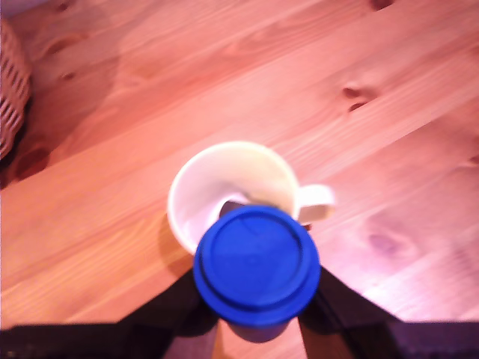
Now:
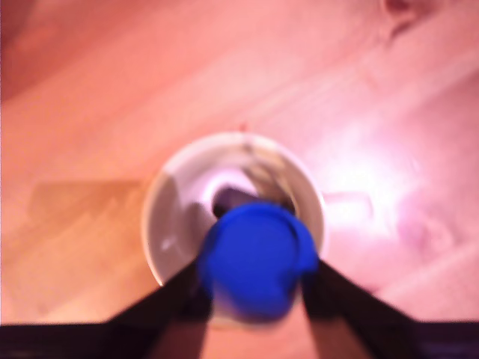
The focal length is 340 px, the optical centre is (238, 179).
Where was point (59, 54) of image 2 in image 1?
[118, 124]
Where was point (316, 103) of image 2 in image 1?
[298, 153]
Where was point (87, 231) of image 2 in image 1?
[119, 245]
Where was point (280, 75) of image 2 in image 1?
[272, 135]
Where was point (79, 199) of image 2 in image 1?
[116, 220]
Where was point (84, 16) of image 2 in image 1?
[139, 103]
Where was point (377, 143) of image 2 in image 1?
[346, 179]
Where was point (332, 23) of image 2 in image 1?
[307, 105]
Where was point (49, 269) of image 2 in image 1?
[82, 276]
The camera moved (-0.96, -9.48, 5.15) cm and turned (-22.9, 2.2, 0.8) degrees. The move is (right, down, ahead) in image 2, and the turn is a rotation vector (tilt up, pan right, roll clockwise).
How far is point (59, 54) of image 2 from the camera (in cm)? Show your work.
Match in image 1: (118, 124)
Lens distortion: small
Without the rotation = (118, 124) rotated by (22.9, -2.2, -0.8) degrees = (80, -34)
Disparity in y = -34 - 54 = -88 px
Pixels from centre = -34 - 179 = -213 px
Depth = (focal length · move down - pixels from centre · move ahead) / disparity = (340 · (-9.48) - (-213) · 5.15) / (-88) = (-3223.2 - (-1096.95)) / (-88) = -2126.25 / (-88) = 24.2 cm
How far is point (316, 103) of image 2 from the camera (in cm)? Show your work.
Match in image 1: (298, 153)
Lens distortion: small
Without the rotation = (298, 153) rotated by (22.9, -2.2, -0.8) degrees = (289, 3)
Disparity in y = 3 - 103 = -100 px
Pixels from centre = 3 - 179 = -176 px
Depth = (focal length · move down - pixels from centre · move ahead) / disparity = (340 · (-9.48) - (-176) · 5.15) / (-100) = (-3223.2 - (-906.4)) / (-100) = -2316.8 / (-100) = 23.2 cm
